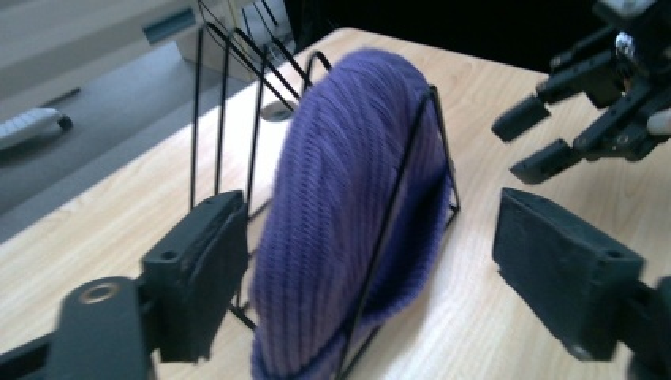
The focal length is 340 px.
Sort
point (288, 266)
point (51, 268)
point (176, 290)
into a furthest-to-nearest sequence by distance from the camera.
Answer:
point (51, 268) > point (288, 266) > point (176, 290)

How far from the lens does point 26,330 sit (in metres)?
0.277

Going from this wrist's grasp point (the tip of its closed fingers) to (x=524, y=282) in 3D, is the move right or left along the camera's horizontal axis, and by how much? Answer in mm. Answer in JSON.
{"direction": "right", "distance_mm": 37}

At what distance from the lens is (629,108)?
8.12 inches

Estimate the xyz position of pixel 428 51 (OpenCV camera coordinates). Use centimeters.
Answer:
(14.1, -21.2, 52.3)

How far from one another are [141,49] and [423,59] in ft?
3.729

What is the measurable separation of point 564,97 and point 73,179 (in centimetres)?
153.7

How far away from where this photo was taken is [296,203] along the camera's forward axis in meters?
0.133

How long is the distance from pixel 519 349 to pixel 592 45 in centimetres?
22.2

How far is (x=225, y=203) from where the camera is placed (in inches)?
3.45

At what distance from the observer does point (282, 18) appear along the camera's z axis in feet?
6.904

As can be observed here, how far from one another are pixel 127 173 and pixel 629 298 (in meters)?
0.447

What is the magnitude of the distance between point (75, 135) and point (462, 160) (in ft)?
5.538

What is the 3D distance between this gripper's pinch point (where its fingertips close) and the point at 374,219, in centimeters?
5.3

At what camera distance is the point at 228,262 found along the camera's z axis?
8.4 centimetres

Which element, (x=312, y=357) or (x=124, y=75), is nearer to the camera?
(x=312, y=357)

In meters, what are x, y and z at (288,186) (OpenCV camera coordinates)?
(-0.018, -0.002, 0.135)

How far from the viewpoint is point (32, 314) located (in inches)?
11.27

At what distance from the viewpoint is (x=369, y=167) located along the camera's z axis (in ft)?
0.498

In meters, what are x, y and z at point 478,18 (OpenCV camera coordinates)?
(0.490, -0.591, 1.172)

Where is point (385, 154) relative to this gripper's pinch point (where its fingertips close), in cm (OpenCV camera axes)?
(1.3, -2.4, 4.3)

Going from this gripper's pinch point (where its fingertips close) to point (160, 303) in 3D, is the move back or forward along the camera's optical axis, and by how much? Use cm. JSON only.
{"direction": "back", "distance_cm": 4.8}

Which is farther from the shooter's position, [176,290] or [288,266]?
[288,266]

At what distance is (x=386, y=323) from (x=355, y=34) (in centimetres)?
49.7

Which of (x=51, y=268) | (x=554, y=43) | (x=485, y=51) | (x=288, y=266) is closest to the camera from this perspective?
(x=288, y=266)

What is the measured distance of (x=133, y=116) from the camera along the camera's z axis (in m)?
1.522
